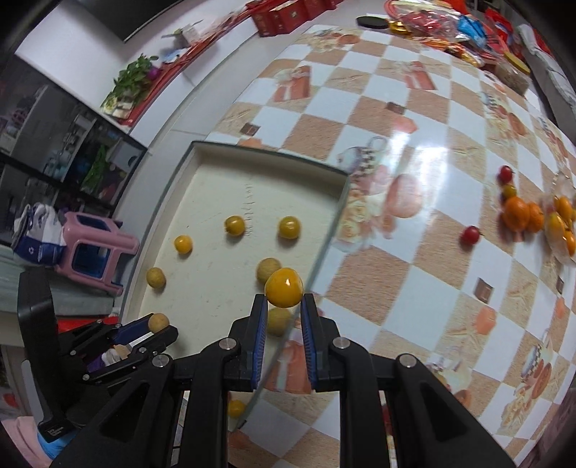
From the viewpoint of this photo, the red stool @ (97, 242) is 84.5 centimeters away.
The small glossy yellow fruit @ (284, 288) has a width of 2.1 centimeters.
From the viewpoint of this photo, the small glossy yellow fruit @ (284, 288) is 11.3 centimeters away.
